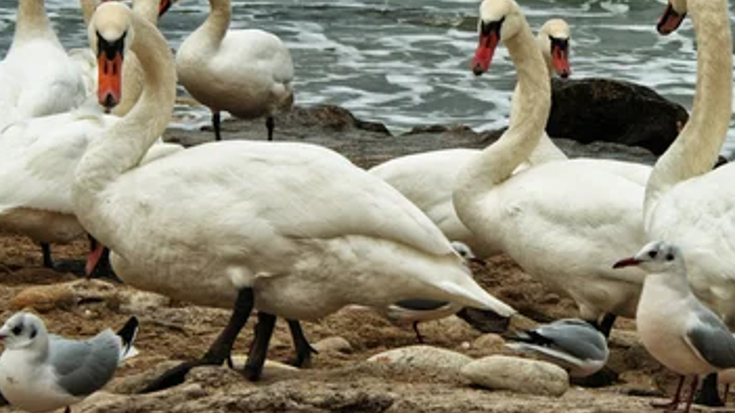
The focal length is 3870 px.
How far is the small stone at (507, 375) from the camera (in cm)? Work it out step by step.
Edges: (460, 368), (570, 382)
Physical size ≈ 34.4 cm
Apparent size = √((570 − 460)² + (382 − 368)²) = 111 px
Depth = focal length × physical size / apparent size = 3870 × 34.4 / 111 = 1199.4 cm
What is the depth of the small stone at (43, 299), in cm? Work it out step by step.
Edges: (10, 303), (75, 295)
Physical size ≈ 25.8 cm
Apparent size = √((75 − 10)² + (303 − 295)²) = 65 px
Depth = focal length × physical size / apparent size = 3870 × 25.8 / 65 = 1536.1 cm
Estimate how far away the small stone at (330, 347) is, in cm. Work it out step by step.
Edges: (312, 347), (350, 344)
Physical size ≈ 14.4 cm
Apparent size = √((350 − 312)² + (347 − 344)²) = 38 px
Depth = focal length × physical size / apparent size = 3870 × 14.4 / 38 = 1466.5 cm
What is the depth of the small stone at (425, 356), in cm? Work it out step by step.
Edges: (375, 354), (470, 362)
Physical size ≈ 31.1 cm
Apparent size = √((470 − 375)² + (362 − 354)²) = 95 px
Depth = focal length × physical size / apparent size = 3870 × 31.1 / 95 = 1266.9 cm
